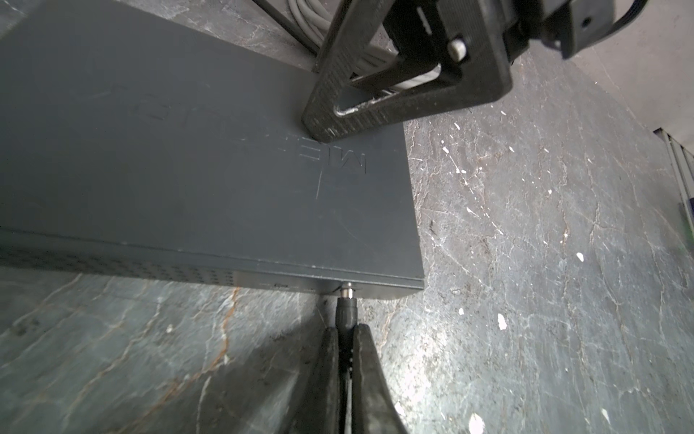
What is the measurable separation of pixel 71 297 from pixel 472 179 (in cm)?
21.8

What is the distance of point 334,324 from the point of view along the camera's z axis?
103 mm

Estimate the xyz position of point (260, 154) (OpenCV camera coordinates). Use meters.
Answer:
(-0.036, -0.020, 0.101)

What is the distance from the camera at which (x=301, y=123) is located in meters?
0.12

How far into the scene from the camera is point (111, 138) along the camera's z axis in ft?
0.27

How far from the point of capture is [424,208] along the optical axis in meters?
0.15

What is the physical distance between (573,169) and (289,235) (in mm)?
309

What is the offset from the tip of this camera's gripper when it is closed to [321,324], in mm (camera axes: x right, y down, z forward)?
(-9, -4, 7)

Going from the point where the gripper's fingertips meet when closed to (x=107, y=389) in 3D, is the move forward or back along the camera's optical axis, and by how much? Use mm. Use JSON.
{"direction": "back", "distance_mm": 21}

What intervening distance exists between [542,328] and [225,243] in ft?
0.59

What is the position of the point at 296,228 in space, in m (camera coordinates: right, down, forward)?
(-0.019, 0.008, 0.092)

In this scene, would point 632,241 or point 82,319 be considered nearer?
point 82,319

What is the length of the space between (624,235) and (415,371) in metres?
0.27

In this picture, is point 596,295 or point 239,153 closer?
point 239,153

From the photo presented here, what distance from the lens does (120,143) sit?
0.08 metres

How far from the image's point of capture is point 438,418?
102mm

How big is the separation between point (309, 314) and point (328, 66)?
0.10 meters

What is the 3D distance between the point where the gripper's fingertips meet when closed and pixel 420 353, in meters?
0.04

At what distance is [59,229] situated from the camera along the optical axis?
0.218 ft

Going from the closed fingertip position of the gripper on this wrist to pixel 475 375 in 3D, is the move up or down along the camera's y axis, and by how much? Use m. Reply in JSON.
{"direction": "down", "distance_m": 0.025}

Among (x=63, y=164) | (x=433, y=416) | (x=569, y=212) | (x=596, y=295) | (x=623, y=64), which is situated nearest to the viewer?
(x=63, y=164)

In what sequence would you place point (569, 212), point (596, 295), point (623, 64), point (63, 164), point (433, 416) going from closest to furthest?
point (63, 164) → point (433, 416) → point (596, 295) → point (569, 212) → point (623, 64)

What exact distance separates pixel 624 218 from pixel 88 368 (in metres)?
0.40

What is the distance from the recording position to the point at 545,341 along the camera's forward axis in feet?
0.46

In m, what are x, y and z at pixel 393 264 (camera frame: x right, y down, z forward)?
(0.019, 0.023, 0.100)

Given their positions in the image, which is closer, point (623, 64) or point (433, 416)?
point (433, 416)

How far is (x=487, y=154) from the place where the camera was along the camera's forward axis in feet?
0.68
